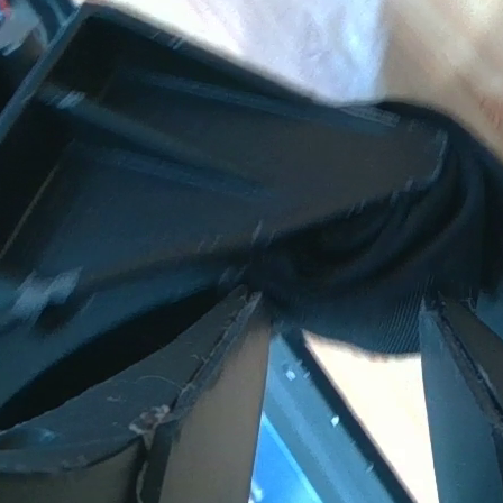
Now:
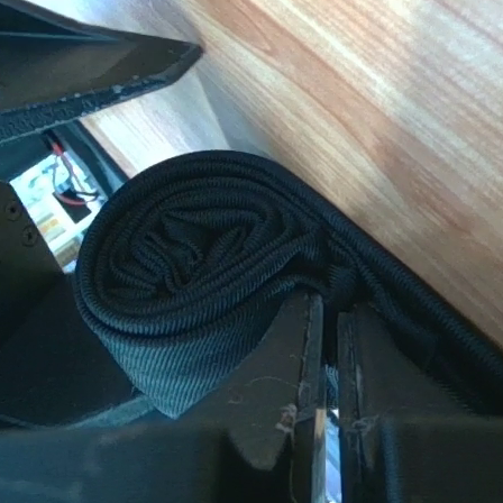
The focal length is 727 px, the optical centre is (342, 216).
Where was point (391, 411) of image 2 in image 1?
on the gripper
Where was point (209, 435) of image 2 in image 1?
on the gripper
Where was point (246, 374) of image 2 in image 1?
on the gripper
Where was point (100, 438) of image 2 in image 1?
on the gripper
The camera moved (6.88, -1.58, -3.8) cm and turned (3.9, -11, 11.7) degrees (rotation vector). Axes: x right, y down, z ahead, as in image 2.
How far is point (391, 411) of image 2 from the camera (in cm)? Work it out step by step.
Match in image 1: it moves with the camera, so can't triangulate
Depth ~ 8.2 cm
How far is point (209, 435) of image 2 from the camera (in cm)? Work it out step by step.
Match in image 1: it moves with the camera, so can't triangulate
Depth ~ 3.5 cm
